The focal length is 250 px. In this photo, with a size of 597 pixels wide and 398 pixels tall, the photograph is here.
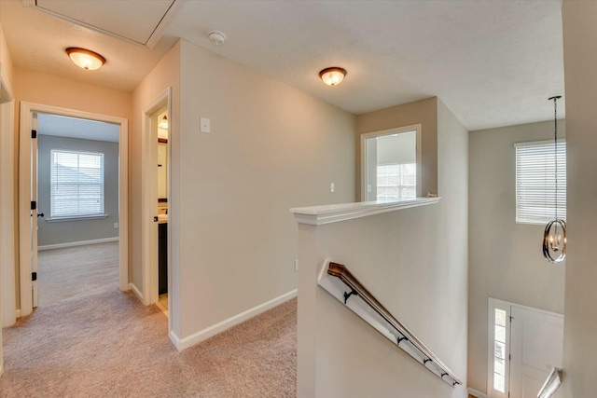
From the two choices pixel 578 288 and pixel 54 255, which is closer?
pixel 578 288

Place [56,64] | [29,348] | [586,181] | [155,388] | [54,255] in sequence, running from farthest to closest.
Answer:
[54,255]
[56,64]
[29,348]
[155,388]
[586,181]

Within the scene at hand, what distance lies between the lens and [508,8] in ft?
5.30

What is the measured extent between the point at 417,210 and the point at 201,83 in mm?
2240

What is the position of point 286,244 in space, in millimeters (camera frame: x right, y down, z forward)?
(-133, 521, 2826)

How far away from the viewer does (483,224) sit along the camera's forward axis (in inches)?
181

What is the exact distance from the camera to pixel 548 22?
1.73 m

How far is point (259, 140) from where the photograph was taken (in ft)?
8.31

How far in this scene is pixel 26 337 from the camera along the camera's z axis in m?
2.10

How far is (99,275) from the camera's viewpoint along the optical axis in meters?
3.68

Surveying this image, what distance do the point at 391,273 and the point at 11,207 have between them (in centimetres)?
339

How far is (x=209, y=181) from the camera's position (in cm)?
213

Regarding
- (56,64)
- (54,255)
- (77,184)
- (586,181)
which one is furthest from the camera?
(77,184)

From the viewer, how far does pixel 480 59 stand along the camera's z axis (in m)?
2.23

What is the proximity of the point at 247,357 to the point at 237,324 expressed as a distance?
1.50ft

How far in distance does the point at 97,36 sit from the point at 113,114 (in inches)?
47.0

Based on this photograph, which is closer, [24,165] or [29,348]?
[29,348]

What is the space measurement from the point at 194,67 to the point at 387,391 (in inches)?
115

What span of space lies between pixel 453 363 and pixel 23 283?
5539 millimetres

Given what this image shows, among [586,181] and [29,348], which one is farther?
[29,348]

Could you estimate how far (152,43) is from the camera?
199cm

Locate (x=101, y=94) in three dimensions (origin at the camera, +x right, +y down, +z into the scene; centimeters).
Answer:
(-226, -120, 284)

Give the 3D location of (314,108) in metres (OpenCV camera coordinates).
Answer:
(0.21, -1.17, 3.21)
